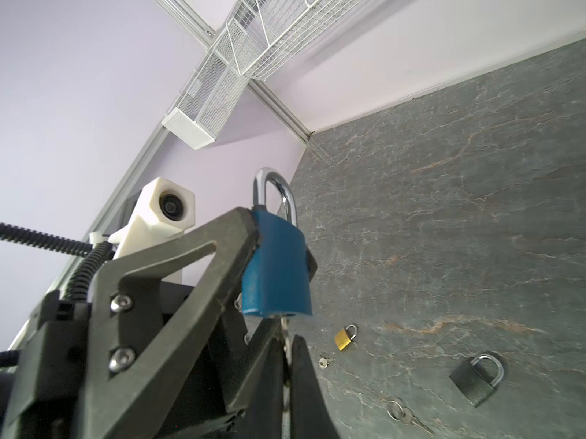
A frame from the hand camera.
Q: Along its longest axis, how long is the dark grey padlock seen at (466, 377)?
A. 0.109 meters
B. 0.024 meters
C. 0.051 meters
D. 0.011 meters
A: C
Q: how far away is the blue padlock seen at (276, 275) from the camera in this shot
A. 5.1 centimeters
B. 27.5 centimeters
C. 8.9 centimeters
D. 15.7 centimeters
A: C
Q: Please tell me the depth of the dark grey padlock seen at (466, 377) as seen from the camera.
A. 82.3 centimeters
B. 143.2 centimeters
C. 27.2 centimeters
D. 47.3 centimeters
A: C
